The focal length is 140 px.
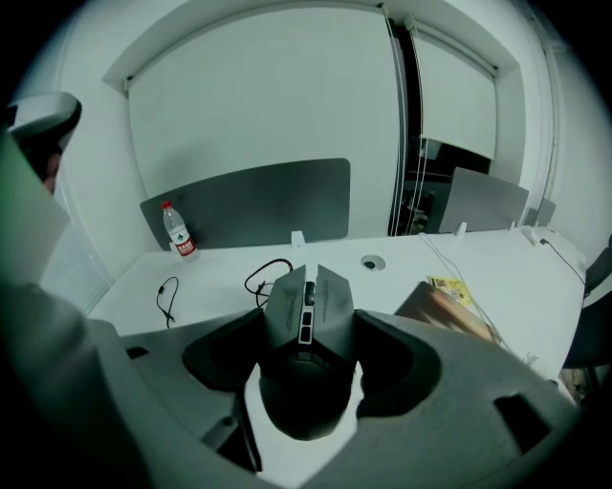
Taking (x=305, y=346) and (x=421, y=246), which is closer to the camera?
(x=305, y=346)

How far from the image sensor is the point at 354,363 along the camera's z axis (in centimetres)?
6.7

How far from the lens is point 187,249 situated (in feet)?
1.323

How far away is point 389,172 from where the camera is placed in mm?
502

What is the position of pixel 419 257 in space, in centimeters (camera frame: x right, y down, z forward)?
(31.9, 4.9, 35.4)

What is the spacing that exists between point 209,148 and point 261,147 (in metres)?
0.218

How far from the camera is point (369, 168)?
49.8cm

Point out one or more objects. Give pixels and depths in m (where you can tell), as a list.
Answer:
- dark grey computer mouse (315,292): 0.106 m
- water bottle (178,231)

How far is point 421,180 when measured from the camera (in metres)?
0.579

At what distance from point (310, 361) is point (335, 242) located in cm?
40.7

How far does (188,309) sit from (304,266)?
0.357m

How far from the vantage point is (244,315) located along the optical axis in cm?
8.4

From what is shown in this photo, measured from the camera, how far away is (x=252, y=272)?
0.375 metres

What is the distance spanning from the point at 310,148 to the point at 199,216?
0.448 meters

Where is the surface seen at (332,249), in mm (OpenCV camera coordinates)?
(71, 29, 431)

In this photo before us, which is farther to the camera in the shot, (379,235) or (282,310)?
(379,235)

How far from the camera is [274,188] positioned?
0.359 m

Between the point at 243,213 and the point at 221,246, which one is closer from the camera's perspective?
the point at 243,213
